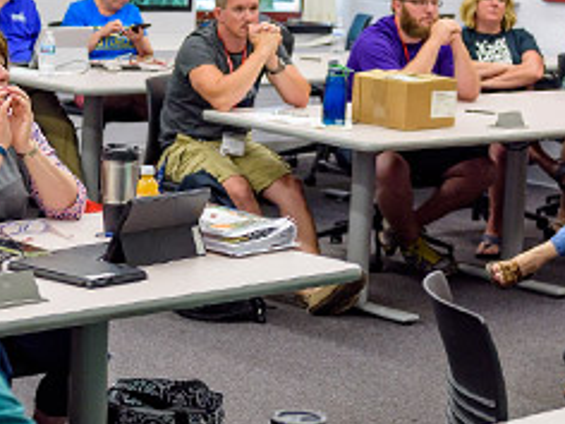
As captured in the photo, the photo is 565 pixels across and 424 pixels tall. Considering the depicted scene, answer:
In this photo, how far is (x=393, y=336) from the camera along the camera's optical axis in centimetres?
607

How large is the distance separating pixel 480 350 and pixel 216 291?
0.94 meters

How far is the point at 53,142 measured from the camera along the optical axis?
772cm

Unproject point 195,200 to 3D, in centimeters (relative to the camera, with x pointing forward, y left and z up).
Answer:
(393, 20, 3)

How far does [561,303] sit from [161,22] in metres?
3.68

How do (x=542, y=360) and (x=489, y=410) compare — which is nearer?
(x=489, y=410)

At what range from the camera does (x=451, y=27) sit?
706cm

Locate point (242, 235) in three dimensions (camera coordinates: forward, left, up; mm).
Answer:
(4079, 95, -58)

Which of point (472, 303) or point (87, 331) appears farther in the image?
point (472, 303)

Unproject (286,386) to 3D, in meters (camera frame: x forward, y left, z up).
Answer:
(5.36, -0.01, -0.55)

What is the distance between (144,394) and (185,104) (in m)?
2.77

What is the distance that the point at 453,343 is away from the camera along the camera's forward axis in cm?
297

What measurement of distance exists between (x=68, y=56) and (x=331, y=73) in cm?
176

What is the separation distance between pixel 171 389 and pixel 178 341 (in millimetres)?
1970

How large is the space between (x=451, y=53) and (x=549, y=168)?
0.98 m

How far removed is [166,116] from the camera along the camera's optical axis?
6.59 meters

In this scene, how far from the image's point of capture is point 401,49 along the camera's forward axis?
23.4 feet

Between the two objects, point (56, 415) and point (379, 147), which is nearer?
point (56, 415)

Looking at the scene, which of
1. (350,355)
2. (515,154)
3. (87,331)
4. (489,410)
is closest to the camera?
(489,410)

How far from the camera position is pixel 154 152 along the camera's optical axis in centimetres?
685

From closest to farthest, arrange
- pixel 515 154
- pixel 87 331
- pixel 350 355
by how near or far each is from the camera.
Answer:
pixel 87 331 → pixel 350 355 → pixel 515 154

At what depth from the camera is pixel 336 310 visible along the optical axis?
6.33 metres

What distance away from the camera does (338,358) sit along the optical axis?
18.9ft
